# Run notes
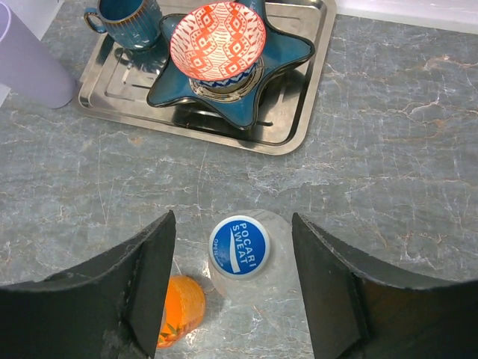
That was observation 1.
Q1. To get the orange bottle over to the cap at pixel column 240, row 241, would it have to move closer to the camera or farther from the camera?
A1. closer

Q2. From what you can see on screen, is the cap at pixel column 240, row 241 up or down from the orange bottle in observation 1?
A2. up

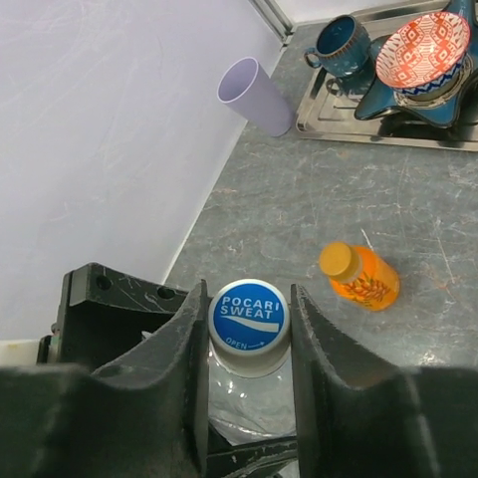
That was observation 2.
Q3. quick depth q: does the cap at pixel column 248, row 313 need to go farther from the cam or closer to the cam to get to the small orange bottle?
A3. farther

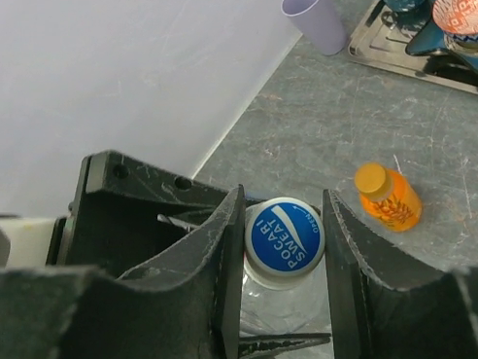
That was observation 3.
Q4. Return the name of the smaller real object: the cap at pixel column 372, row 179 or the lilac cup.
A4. cap

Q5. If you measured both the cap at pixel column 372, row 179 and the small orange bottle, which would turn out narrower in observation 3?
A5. cap

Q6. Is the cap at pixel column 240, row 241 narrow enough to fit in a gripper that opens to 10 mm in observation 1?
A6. Nope.

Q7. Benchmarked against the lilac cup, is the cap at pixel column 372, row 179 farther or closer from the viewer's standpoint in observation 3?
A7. closer

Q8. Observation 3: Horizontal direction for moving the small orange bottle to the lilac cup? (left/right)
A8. left

